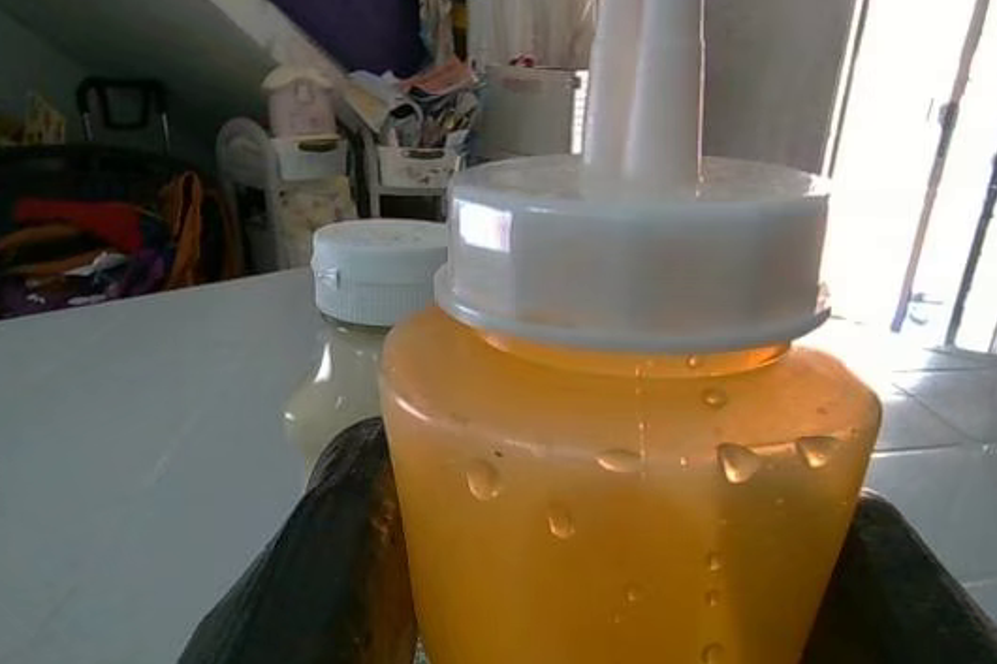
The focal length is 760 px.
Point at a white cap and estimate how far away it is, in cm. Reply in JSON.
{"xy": [375, 268], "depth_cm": 16.4}
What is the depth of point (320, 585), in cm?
6.1
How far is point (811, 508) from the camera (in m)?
0.062
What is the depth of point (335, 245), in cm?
16.5
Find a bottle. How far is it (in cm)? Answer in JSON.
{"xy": [631, 473], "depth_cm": 5.8}
